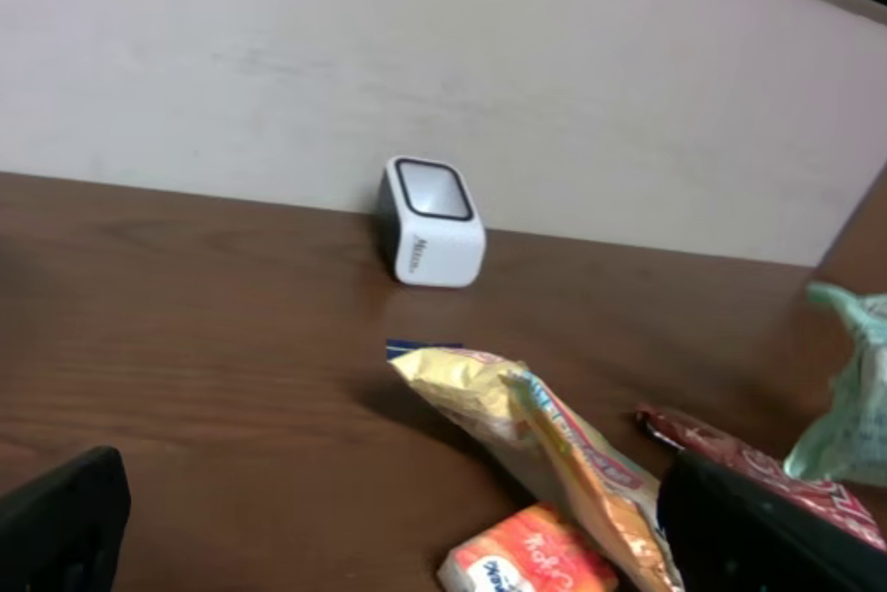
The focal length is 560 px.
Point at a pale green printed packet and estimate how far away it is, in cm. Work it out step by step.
Pixel: (867, 444)
Opposite edges: (861, 482), (867, 297)
Apparent size = √((867 − 861)² + (482 − 297)²) = 185 px
True size ≈ 6.5 cm
Depth = focal length × true size / apparent size = 560 × 6.5 / 185 = 19.7 cm
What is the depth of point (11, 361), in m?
0.33
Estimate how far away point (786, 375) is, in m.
0.57
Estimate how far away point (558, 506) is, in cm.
31.3
